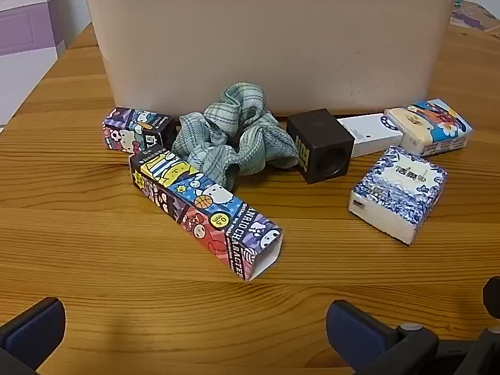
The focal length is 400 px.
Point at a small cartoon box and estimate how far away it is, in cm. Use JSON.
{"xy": [242, 237], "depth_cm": 20.6}
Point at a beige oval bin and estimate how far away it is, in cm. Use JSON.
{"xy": [337, 28], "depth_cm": 24.1}
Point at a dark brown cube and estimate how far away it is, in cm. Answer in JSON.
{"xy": [322, 141], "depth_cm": 24.6}
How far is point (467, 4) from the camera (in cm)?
59.5
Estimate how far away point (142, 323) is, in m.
0.201
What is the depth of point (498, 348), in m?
0.074
